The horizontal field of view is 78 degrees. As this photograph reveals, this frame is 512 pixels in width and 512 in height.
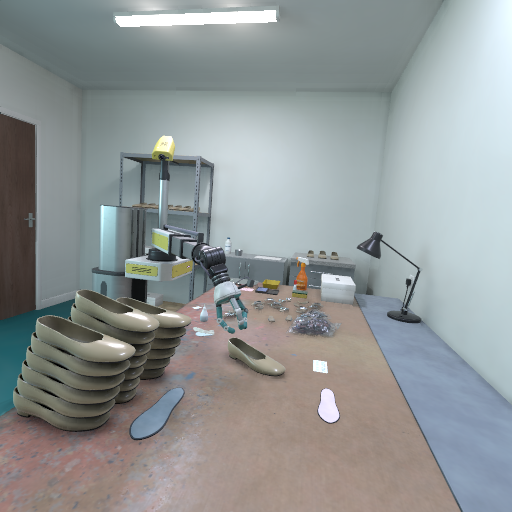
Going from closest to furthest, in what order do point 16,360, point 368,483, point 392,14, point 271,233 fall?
point 368,483, point 392,14, point 16,360, point 271,233

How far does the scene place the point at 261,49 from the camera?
2605 mm

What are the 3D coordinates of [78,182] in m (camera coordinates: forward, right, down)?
(3.964, -2.227, -0.922)

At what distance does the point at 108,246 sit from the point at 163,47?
2061 millimetres

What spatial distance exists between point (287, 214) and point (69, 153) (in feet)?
8.865

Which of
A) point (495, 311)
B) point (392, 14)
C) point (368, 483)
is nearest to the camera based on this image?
point (368, 483)

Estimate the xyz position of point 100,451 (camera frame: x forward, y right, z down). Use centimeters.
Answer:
(62.0, -30.5, 38.4)

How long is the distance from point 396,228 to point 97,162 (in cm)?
353.0

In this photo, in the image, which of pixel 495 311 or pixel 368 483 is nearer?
pixel 368 483

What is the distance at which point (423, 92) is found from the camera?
211.2cm

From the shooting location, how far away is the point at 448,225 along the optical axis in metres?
1.489

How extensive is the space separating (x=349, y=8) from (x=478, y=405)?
2306 mm

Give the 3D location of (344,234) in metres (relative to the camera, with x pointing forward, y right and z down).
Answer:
(3.459, 0.969, -0.235)

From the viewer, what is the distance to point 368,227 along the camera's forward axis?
11.169 feet

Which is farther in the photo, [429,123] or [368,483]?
[429,123]

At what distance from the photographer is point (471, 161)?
1.325 meters

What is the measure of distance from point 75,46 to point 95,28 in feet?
1.527

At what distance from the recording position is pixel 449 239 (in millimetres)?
1462

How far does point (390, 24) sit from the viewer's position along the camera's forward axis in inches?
84.69

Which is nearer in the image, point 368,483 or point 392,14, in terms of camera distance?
point 368,483

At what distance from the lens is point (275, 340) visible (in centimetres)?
125.8

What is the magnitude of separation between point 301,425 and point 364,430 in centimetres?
15.0

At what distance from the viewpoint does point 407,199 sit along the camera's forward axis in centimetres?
223.0
